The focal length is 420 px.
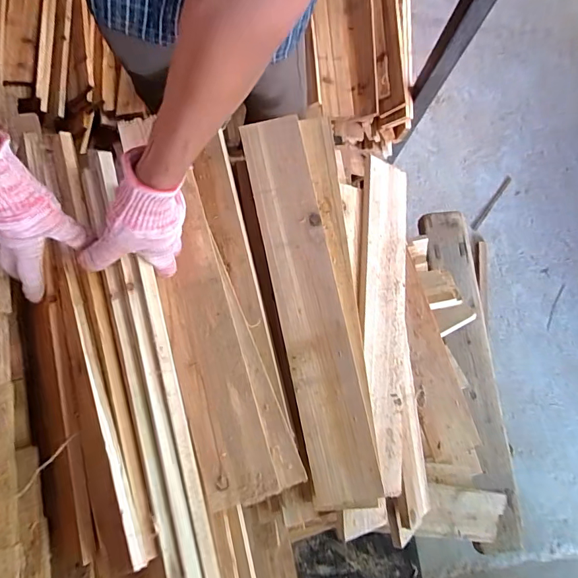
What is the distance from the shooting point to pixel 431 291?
2.571 ft

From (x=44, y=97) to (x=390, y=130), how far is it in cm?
93.9

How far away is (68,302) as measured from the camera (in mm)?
491

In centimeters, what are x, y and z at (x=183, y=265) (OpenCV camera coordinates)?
(-13.4, -3.0, 53.4)

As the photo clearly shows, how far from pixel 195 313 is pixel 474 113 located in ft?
6.030

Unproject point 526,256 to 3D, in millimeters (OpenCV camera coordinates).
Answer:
(977, -132, 1731)

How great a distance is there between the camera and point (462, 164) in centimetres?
183.2

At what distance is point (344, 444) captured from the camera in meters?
0.512

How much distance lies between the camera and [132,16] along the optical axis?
52.2 centimetres

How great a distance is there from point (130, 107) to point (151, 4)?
0.709 m

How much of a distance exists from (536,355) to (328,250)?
58.14 inches

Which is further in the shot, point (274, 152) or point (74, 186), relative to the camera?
point (274, 152)

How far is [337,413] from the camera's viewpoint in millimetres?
519

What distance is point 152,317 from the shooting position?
460 millimetres

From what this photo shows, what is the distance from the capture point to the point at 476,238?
5.734ft

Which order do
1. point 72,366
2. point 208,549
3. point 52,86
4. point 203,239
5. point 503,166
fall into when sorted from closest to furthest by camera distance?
1. point 208,549
2. point 72,366
3. point 203,239
4. point 52,86
5. point 503,166

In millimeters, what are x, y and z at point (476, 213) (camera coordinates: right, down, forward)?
(803, -323, 1797)

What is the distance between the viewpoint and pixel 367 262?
0.618 m

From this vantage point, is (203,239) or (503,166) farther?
(503,166)

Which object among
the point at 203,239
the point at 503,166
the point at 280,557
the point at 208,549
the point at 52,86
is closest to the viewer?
the point at 208,549

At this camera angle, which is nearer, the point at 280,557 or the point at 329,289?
the point at 329,289

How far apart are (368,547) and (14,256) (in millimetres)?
826

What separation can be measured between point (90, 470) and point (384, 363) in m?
0.395
